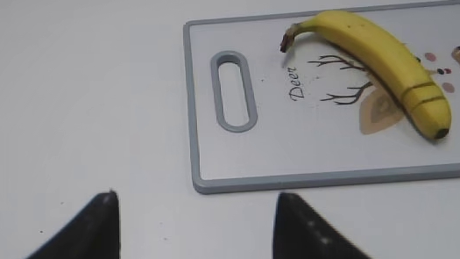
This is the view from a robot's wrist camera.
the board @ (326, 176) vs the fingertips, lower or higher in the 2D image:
higher
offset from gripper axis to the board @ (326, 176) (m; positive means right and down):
[0.115, 0.111]
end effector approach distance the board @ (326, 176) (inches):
8.9
